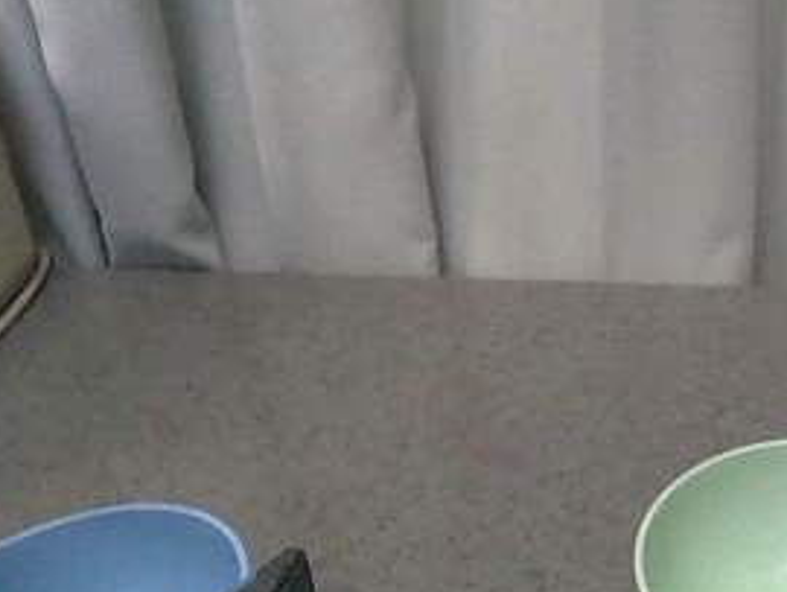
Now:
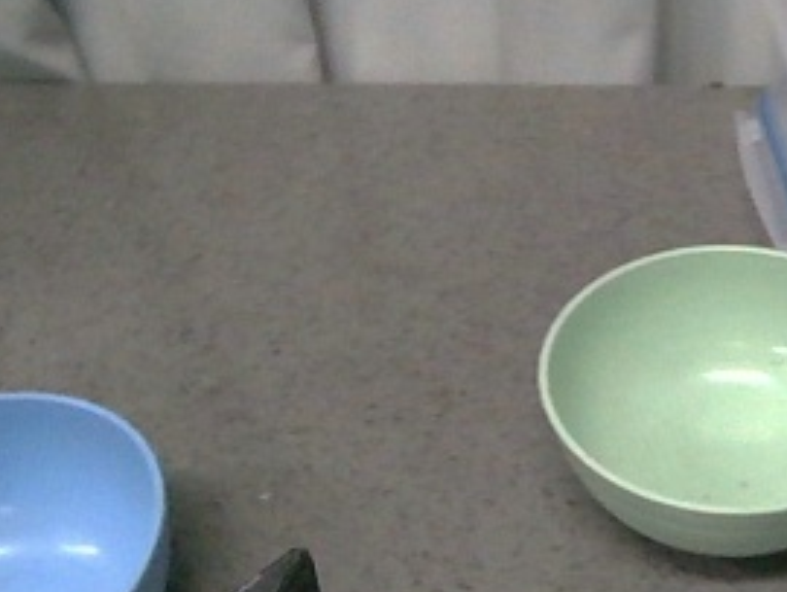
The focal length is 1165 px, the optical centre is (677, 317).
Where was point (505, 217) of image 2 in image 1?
[605, 407]
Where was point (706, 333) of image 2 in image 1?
out of view
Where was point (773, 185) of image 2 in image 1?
out of view
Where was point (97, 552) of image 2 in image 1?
out of view
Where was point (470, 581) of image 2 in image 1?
out of view
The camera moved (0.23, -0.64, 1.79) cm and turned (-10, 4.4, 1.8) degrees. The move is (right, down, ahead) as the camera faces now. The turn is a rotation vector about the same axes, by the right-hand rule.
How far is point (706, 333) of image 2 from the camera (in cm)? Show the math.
Same point in image 1: out of view, so can't triangulate
Depth by eye ≈ 46.4 cm
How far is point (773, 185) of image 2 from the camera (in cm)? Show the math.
Same point in image 1: out of view, so can't triangulate
Depth by eye ≈ 56.4 cm
